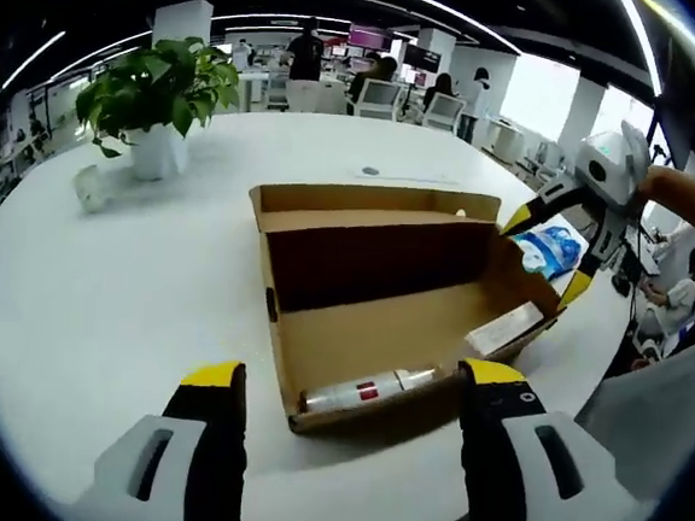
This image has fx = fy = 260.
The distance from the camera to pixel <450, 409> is 20 centimetres.
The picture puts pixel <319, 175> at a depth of 50 centimetres.
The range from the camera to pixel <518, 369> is 24 centimetres.
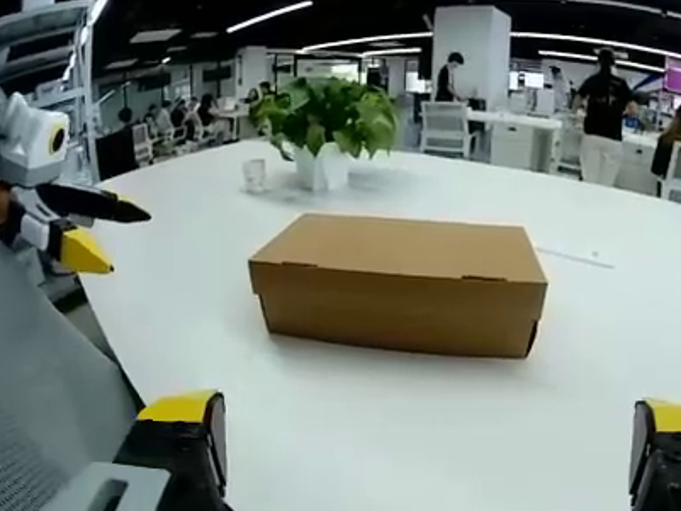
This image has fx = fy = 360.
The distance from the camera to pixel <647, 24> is 321 centimetres.
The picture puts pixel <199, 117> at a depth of 574 centimetres.
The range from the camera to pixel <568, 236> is 58 centimetres.
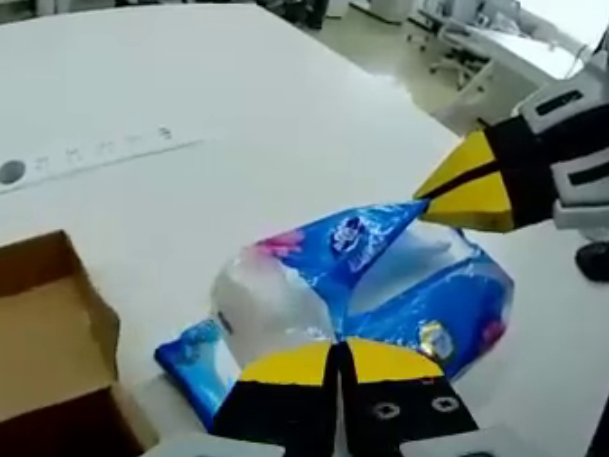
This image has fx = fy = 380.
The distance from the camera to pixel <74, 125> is 43 centimetres.
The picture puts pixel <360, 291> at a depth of 14 centimetres.
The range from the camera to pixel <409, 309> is 14 centimetres.
